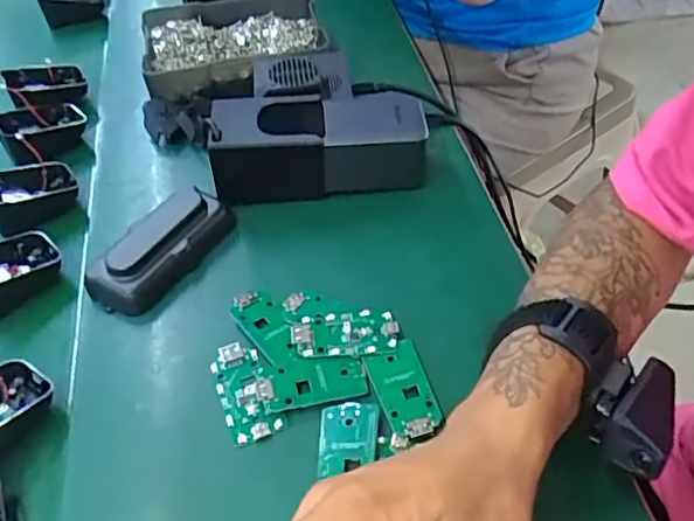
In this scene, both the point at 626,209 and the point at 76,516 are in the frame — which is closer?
the point at 76,516

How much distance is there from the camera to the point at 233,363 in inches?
15.48

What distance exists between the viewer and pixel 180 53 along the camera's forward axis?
0.59 meters

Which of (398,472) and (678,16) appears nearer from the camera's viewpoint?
(398,472)

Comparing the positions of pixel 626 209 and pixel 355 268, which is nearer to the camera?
pixel 626 209

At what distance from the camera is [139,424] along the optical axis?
37.3cm

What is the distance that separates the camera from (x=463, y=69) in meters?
0.75

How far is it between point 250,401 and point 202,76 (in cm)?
30.0

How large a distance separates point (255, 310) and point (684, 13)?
203.7cm

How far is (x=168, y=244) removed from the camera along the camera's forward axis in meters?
0.43

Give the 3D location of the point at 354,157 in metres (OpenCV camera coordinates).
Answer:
(0.005, -0.074, 0.466)

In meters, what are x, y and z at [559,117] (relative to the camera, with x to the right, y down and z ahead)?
(0.264, -0.178, 0.809)

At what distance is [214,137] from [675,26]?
1.95m

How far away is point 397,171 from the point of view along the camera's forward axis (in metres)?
0.48

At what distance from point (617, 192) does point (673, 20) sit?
190.7cm

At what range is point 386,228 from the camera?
1.561ft

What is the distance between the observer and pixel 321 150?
459mm

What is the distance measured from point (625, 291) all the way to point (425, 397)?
0.12m

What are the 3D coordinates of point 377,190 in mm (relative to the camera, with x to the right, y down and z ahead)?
(24, -53, 493)

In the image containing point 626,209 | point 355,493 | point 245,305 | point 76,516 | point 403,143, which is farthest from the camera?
point 403,143

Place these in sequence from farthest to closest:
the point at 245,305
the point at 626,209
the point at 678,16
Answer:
1. the point at 678,16
2. the point at 245,305
3. the point at 626,209

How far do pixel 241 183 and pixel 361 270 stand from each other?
4.51 inches

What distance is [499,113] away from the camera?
0.77 m
